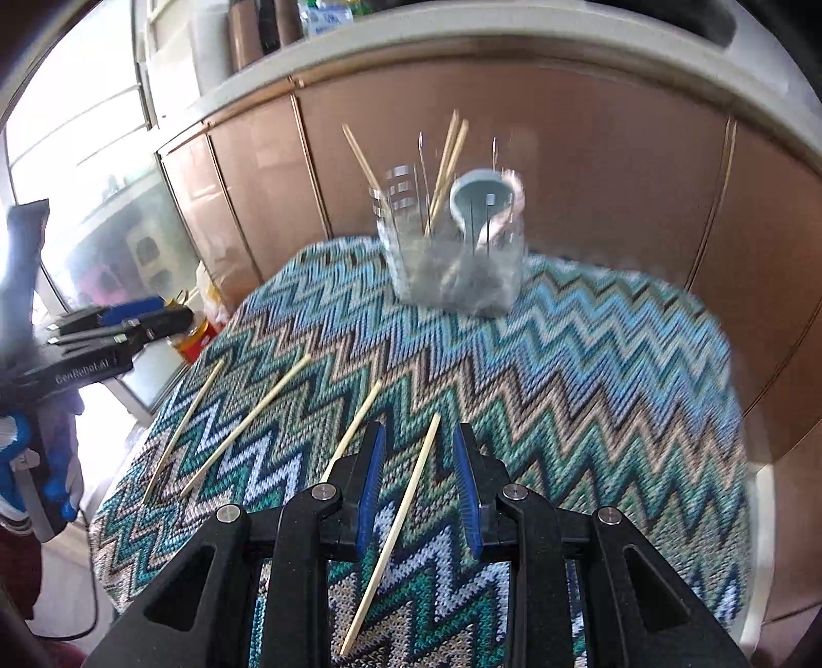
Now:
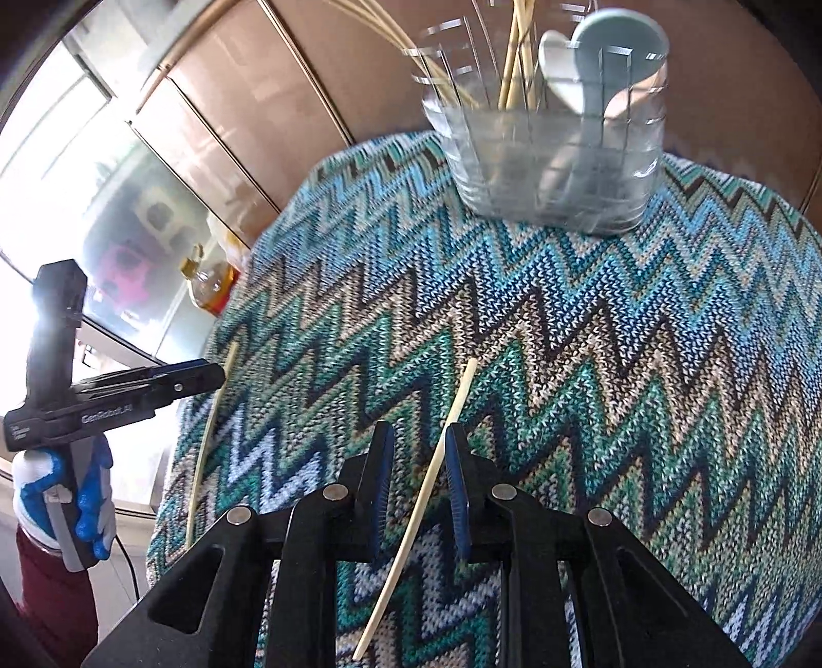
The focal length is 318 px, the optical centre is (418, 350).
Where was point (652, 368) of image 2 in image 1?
[498, 394]
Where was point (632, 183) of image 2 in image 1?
[498, 282]
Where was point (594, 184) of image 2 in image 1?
[471, 285]
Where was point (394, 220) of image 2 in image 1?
[348, 299]
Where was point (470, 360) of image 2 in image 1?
[378, 384]
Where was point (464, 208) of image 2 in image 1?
[394, 296]
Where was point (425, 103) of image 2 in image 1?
[378, 224]
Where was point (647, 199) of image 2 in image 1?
[518, 294]
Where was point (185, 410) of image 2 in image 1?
[168, 401]
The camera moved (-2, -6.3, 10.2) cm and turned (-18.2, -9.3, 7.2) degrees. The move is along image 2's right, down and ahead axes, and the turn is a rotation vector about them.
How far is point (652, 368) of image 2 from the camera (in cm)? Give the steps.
Match in image 1: (498, 394)
Lens distortion: too large to triangulate
Estimated depth ~ 13.5 cm
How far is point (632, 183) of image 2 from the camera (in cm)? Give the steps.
Match in image 1: (498, 282)
Lens distortion: too large to triangulate
Estimated depth ~ 13.3 cm
